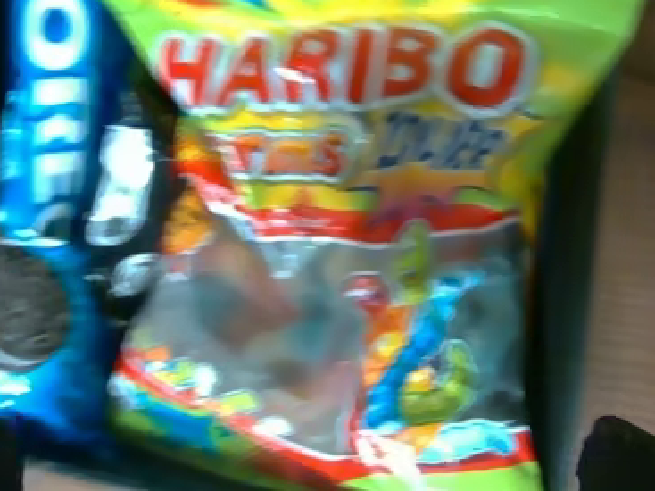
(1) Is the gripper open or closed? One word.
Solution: Open
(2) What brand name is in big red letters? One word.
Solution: Haribo
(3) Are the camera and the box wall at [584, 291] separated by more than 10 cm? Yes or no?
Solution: yes
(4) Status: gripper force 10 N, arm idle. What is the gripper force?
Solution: It's 10 N.
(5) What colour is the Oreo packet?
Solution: The Oreo packet is mostly blue.
